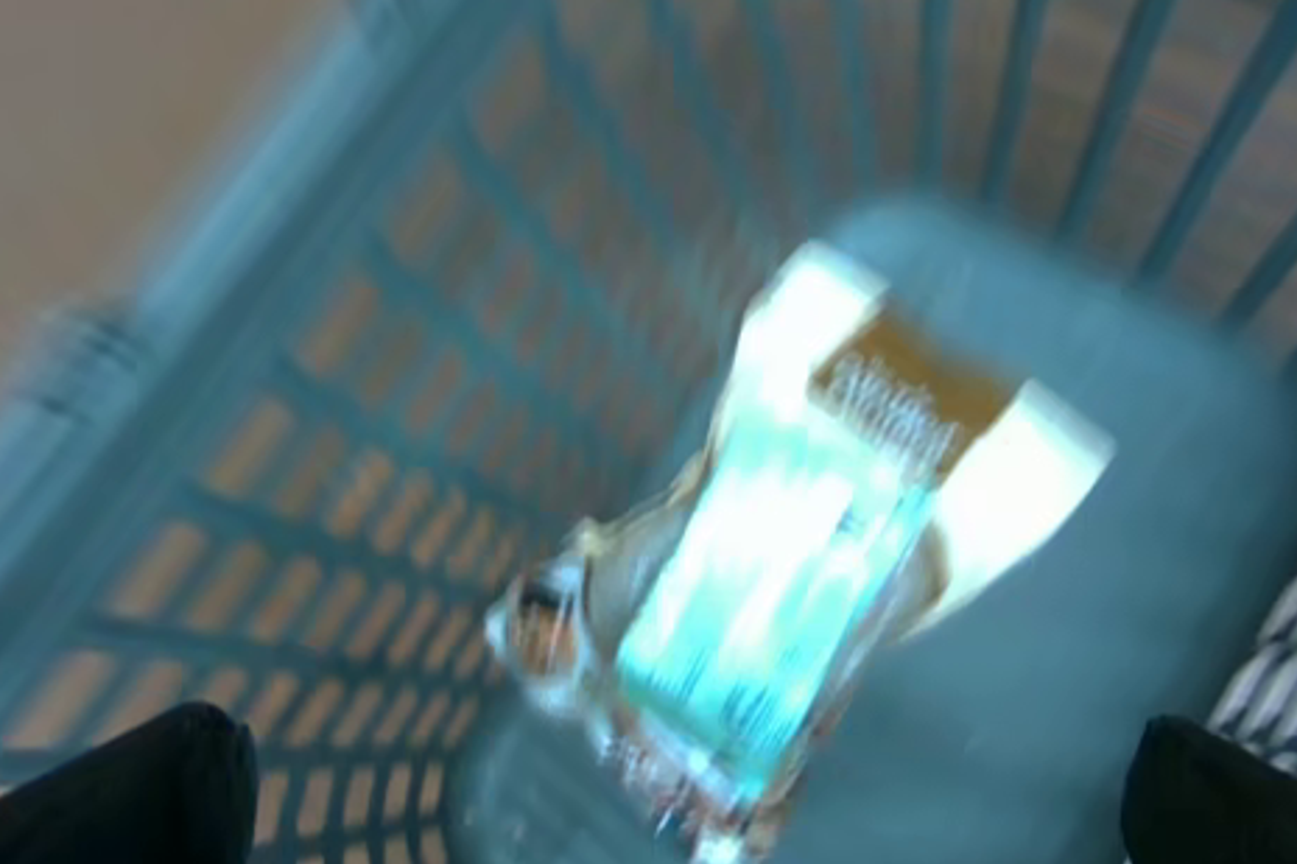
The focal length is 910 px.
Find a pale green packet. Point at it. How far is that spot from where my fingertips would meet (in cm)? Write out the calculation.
Where the fingertips would meet: pixel (667, 757), depth ≈ 9.5 cm
Pale green packet: pixel (806, 527), depth ≈ 33.8 cm
Ahead = object depth - fingertip depth = 33.8 - 9.5 = 24.3 cm
Right of the fingertips ≈ 4.9 cm
Down from the fingertips ≈ 0.0 cm
Total distance = √(ahead² + right² + down²) = √(24.3² + 4.9² + 0.0²) = 24.8 cm
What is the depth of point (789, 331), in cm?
39.2
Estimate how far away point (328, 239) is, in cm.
20.9
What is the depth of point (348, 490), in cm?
25.5
